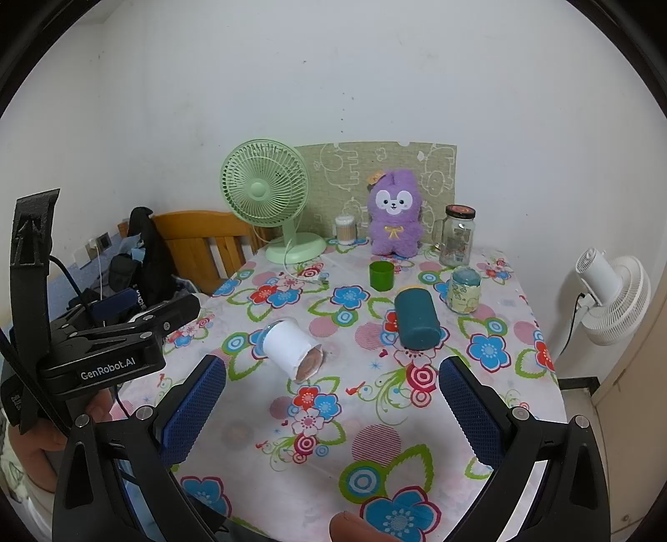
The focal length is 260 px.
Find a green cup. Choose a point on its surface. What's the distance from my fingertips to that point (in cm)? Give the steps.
Where the fingertips would meet: pixel (334, 354), depth ≈ 12.9 cm
Green cup: pixel (380, 276), depth ≈ 50.6 cm
Forward = object depth - fingertip depth = 50.6 - 12.9 = 37.7 cm
Right of the fingertips ≈ 9.6 cm
Down from the fingertips ≈ -5.3 cm
Total distance = √(forward² + right² + down²) = √(37.7² + 9.6² + (-5.3)²) = 39.3 cm
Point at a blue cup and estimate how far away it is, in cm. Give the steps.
Position in the image: (415, 319)
Edge pixels: (396, 323), (437, 315)
Apparent span = √((437 - 396)² + (323 - 315)²) = 42 px
Physical span ≈ 6.5 cm
Distance = focal length × physical span / apparent span = 260 × 6.5 / 42 = 40.2 cm
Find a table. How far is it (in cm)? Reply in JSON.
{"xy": [452, 458], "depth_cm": 22.5}
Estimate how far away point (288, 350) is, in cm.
33.7
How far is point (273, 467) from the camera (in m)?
0.24
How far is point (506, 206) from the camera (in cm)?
57.1
